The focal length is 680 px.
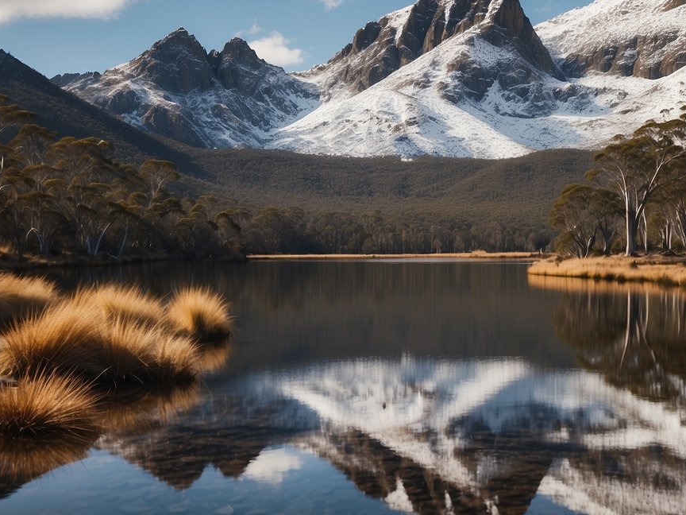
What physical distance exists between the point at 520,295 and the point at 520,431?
24051mm

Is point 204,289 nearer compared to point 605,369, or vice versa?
point 605,369

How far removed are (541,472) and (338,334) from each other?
38.1 feet

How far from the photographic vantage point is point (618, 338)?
58.6 ft

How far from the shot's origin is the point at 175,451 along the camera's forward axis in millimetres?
7916

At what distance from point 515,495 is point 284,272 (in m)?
49.5

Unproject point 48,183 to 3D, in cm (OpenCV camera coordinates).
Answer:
(-2629, -667, 6143)

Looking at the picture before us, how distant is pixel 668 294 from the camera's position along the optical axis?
32127 millimetres

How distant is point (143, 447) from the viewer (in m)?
8.05

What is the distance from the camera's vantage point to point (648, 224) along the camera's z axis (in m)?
78.5

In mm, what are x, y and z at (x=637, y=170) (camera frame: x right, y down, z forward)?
(23452, -6921, 53070)

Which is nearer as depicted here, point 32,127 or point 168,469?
point 168,469

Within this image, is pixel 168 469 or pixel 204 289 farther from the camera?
pixel 204 289

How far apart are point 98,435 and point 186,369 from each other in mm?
3598

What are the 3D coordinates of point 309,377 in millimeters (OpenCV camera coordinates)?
(-607, 2187, 12450)

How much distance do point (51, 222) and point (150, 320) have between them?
5050cm

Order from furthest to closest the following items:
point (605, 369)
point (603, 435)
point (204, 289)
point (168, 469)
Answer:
1. point (204, 289)
2. point (605, 369)
3. point (603, 435)
4. point (168, 469)

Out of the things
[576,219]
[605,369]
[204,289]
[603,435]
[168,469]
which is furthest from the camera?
[576,219]

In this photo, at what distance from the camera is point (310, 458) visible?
7831mm

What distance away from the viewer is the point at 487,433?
8.72m

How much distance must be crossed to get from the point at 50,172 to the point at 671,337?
6092 cm

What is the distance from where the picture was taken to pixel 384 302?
93.1 feet

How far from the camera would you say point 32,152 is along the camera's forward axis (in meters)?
69.8
